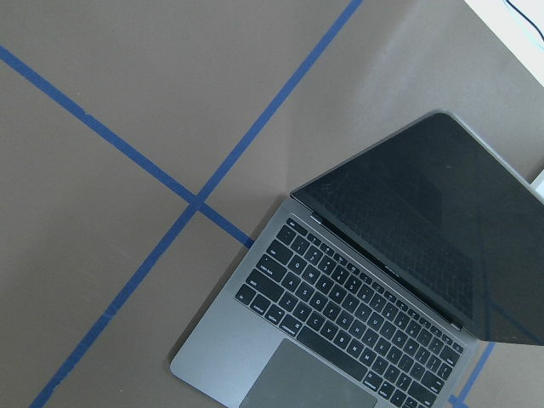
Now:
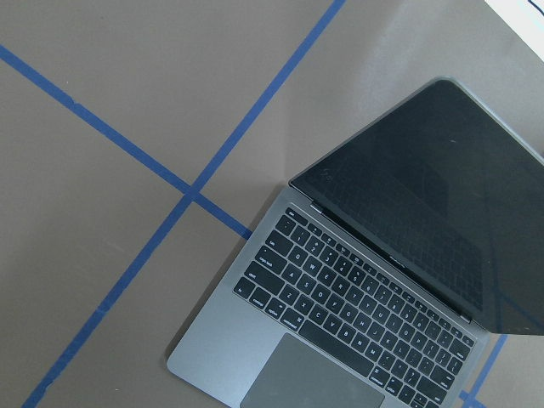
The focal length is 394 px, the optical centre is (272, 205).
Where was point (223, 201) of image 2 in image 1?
[226, 210]
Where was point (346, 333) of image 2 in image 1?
[342, 339]
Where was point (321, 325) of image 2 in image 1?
[318, 331]
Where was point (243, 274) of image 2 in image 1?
[245, 282]
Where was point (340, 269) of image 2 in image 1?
[337, 278]
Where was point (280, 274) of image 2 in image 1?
[279, 282]
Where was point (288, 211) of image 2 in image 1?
[289, 221]
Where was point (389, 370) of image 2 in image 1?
[382, 374]
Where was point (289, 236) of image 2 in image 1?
[289, 246]
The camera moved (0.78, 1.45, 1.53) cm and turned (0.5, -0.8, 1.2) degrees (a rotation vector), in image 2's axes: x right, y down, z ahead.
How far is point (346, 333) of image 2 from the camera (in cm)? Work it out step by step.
Same point in image 1: (342, 339)
Lens distortion: small
With the camera's turn undone = (342, 339) rotated by (-0.5, 0.8, -1.2) degrees = (351, 342)
Parallax in y = 342 - 333 = 9 px, too small to triangulate
Depth by eye ≈ 41.5 cm
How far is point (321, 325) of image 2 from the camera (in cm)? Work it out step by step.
Same point in image 1: (318, 331)
Lens distortion: small
With the camera's turn undone = (318, 331) rotated by (-0.5, 0.8, -1.2) degrees = (326, 334)
Parallax in y = 334 - 325 = 9 px, too small to triangulate
Depth by eye ≈ 40.9 cm
